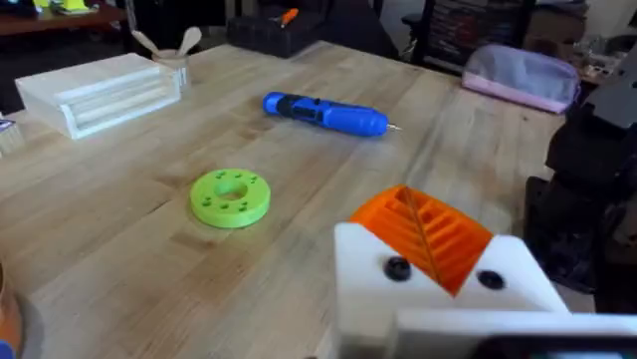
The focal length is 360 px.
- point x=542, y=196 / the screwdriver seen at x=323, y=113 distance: 31.7 centimeters
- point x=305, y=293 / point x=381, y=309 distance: 24.7 centimeters
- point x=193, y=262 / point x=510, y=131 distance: 60.4 centimeters
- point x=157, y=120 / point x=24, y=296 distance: 31.8 centimeters
